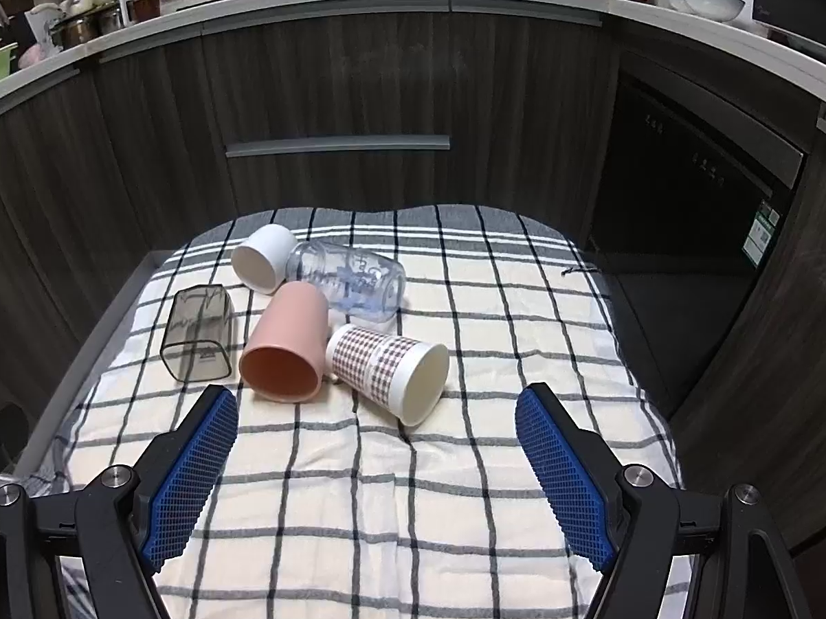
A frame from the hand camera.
the checked paper cup at (402, 374) width across (centimeters): 6
the pink cup at (275, 376) or the checked cloth at (360, 554) farther away: pink cup
camera-to-checked paper cup at (402, 374) distance (centimeters): 32
physical length of the pink cup at (275, 376) (centimeters): 12
the checked paper cup at (402, 374) longest visible dimension (centimeters): 11
camera depth of the white cup at (260, 259) (centimeters): 47
